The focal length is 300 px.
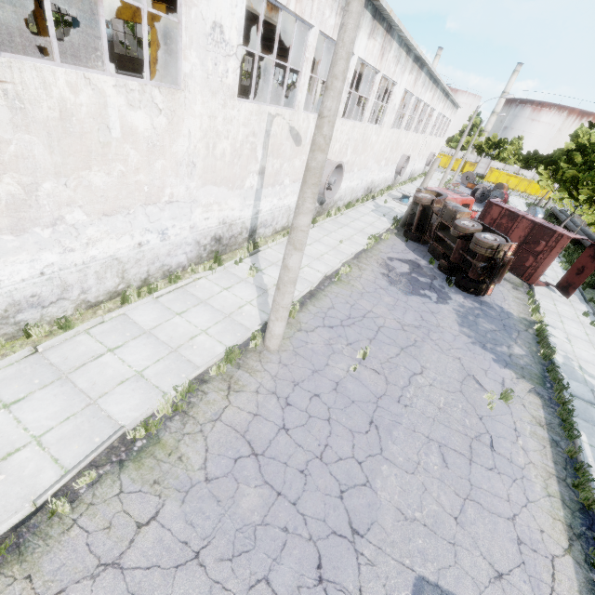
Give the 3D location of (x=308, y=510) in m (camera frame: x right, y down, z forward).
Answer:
(0.19, 3.82, 5.33)

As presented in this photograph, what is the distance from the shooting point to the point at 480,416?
8.09 meters

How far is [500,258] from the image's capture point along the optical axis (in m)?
13.3

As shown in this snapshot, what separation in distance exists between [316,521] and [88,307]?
7552mm

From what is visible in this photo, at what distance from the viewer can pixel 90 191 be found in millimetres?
6758

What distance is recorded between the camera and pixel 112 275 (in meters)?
8.23

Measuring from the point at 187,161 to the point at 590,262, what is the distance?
2022 cm

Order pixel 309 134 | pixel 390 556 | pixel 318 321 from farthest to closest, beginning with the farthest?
pixel 309 134 > pixel 318 321 > pixel 390 556

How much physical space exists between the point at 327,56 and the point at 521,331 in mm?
17179

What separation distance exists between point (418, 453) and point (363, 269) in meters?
8.77

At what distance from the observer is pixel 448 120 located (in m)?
44.8

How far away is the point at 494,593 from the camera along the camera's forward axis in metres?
4.95

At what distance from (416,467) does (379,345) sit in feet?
12.5

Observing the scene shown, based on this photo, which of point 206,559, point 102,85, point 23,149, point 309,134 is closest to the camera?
point 206,559

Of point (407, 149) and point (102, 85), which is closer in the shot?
point (102, 85)

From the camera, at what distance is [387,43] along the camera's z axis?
52.3 ft

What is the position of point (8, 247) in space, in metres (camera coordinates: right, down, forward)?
(-5.76, -0.99, 5.94)

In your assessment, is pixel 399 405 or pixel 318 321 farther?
pixel 318 321

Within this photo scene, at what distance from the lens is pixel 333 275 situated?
12.8 meters

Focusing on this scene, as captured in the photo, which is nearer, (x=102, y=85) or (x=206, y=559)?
(x=206, y=559)

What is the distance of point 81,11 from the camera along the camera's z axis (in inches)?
481

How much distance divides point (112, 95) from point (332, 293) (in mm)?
8547

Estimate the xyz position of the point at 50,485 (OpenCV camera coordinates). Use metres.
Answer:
(-3.88, 2.96, 4.68)
